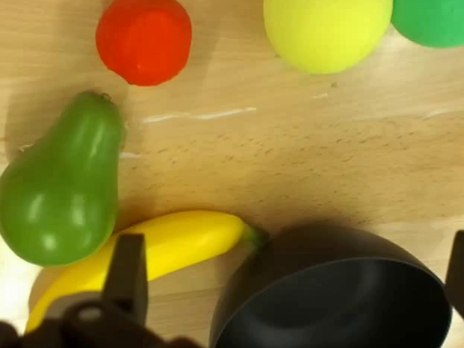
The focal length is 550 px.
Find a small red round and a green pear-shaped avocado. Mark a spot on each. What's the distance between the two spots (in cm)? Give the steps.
Small red round: at (143, 35), depth ≈ 25.1 cm
Green pear-shaped avocado: at (56, 188), depth ≈ 27.0 cm
Gap in the image plane ≈ 8.2 cm
Depth gap = 27.0 − 25.1 = 1.9 cm
Straight-line distance = √(gap in the image plane² + depth gap²) = √(8.2² + 1.9²) = 8.4 cm
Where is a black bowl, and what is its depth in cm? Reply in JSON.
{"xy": [332, 304], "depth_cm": 42.0}
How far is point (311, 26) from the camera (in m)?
0.25
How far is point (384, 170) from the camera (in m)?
0.35
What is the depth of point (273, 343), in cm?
42.7
